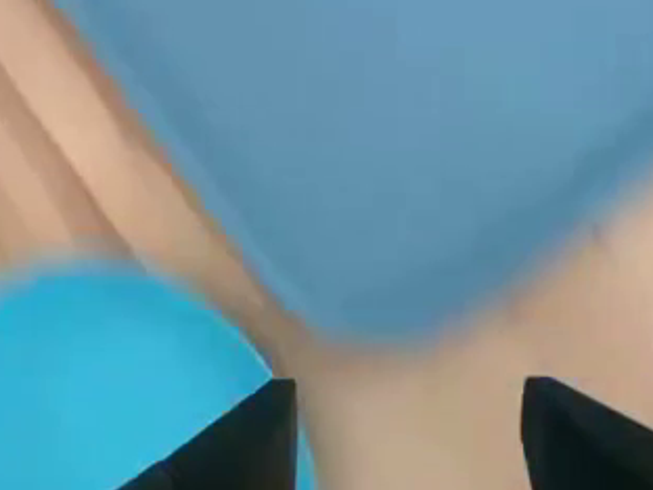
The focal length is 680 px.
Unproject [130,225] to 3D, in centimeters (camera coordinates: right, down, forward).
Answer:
(-11.0, -1.1, 38.6)

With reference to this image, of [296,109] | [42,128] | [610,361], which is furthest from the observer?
[42,128]

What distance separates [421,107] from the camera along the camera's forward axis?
1.097 ft

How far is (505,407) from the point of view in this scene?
32.4 centimetres

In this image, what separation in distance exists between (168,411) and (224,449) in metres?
0.307

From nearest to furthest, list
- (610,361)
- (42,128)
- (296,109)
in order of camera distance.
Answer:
(610,361) < (296,109) < (42,128)

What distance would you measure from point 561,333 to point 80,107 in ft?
0.951

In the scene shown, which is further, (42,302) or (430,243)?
(42,302)

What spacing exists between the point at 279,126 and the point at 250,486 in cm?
29.8

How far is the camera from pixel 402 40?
0.336m

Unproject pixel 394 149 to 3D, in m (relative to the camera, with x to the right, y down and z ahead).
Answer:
(0.034, -0.047, 0.338)

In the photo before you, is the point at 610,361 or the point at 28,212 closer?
the point at 610,361

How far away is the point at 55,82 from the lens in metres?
0.398

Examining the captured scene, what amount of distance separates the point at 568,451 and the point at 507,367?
0.813 feet

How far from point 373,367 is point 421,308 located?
4.2cm

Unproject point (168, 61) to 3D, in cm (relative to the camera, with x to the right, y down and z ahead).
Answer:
(-8.4, -9.7, 37.1)

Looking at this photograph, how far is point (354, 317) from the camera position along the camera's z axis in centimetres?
33.1

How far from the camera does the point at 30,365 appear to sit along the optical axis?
0.384m

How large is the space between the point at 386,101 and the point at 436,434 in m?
0.168

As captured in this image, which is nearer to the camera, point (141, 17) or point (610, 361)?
point (610, 361)

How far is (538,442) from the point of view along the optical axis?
95mm

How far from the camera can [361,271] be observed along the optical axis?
342mm

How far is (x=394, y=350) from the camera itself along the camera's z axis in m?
0.340
